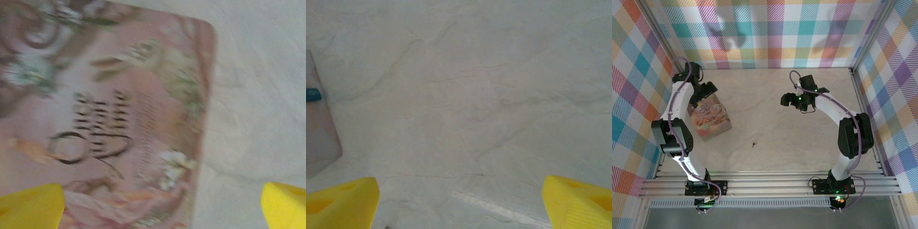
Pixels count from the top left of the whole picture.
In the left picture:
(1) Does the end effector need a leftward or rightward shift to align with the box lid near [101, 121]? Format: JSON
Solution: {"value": "left"}
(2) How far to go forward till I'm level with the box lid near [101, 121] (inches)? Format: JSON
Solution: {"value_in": 2.8}
